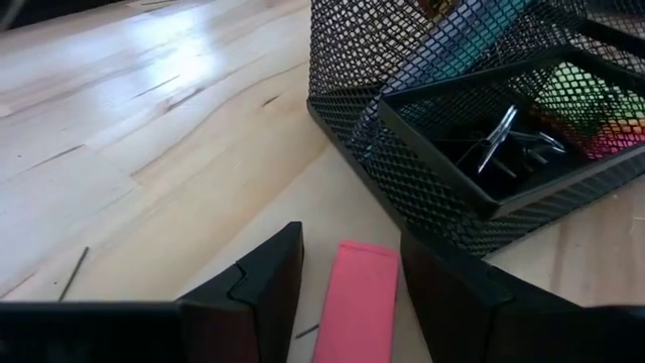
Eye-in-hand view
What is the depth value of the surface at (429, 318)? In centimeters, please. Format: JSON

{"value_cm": 8.4}

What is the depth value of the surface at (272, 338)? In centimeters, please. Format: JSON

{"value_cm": 6.9}

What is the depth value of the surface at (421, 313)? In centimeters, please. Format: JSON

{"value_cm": 8.9}

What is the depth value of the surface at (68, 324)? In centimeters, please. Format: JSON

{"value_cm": 3.5}

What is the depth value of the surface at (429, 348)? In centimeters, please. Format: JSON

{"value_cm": 8.5}

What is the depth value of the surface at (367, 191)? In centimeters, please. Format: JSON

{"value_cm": 13.7}

